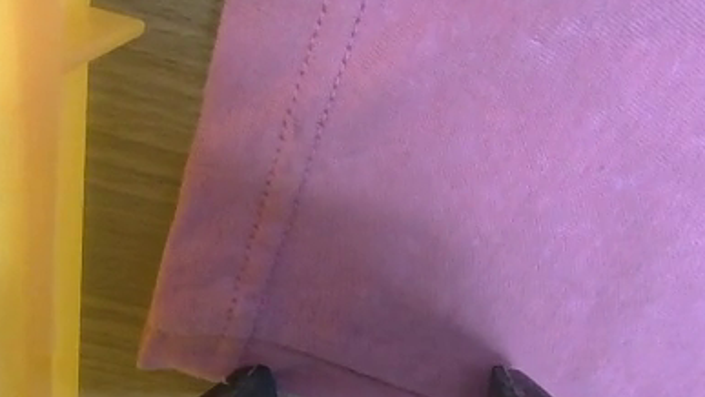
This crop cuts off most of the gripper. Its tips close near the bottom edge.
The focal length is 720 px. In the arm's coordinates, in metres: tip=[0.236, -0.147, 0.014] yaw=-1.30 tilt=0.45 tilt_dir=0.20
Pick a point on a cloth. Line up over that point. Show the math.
Cloth: at (623, 130)
Where the gripper would land: (379, 381)
Error right in the picture ~ 0.045 m
Error up in the picture ~ 0.053 m
Picture right, in the arm's axes = (cos(yaw), sin(yaw)) = (cos(-1.30), sin(-1.30)) = (0.267, -0.964)
Picture up, in the arm's axes = (-sin(yaw), cos(yaw)) = (0.964, 0.267)
Move = error right * picture right + error up * picture up = 0.045 * (0.267, -0.964) + 0.053 * (0.964, 0.267) = (0.063, -0.029) m
Target = tip + move = (0.236, -0.147) + (0.063, -0.029) = (0.299, -0.176) m
Distance to move = sqrt(0.063**2 + (-0.029)**2) = 0.069 m
Lined up to begin with (within 0.02 m)? 0.069 >= 0.02, so no
